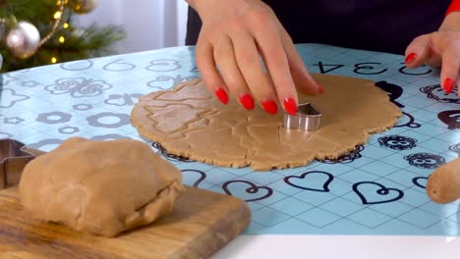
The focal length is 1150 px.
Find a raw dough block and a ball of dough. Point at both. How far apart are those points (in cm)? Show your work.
Raw dough block: at (262, 129), depth ≈ 145.3 cm
Ball of dough: at (99, 186), depth ≈ 115.3 cm
Difference across the image ≈ 18.1 cm
Depth difference = 145.3 - 115.3 = 30.0 cm
Straight-line distance = sqrt(difference across the image^2 + depth difference^2) = sqrt(18.1^2 + 30.0^2) = 35.0 cm
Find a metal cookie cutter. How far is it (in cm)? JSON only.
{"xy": [303, 119], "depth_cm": 145.0}
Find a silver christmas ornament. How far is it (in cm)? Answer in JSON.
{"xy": [23, 40], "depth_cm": 216.8}
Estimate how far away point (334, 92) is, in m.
1.587
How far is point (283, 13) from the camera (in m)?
1.868
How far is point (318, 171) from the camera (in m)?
1.348
